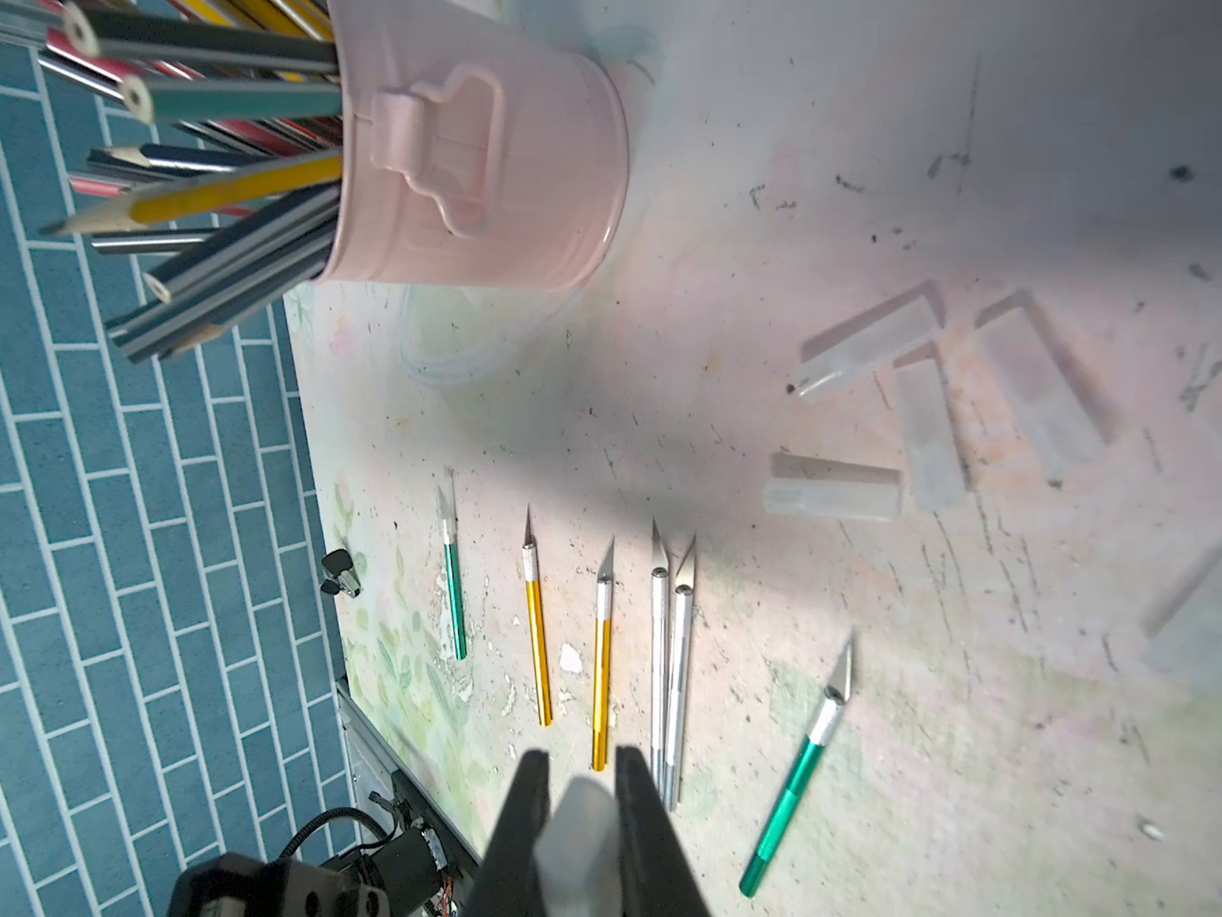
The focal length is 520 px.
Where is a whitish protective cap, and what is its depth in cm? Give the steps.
Position in the image: (576, 841)
Endpoints: (534, 848), (619, 846)
Apparent size = √((619 − 534)² + (848 − 846)²) = 85 px
Real size ≈ 1.2 cm
Distance = focal length × real size / apparent size = 520 × 1.2 / 85 = 7.3 cm
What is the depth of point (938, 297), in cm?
14.5
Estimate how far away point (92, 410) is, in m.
0.54
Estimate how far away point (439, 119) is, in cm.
15.4
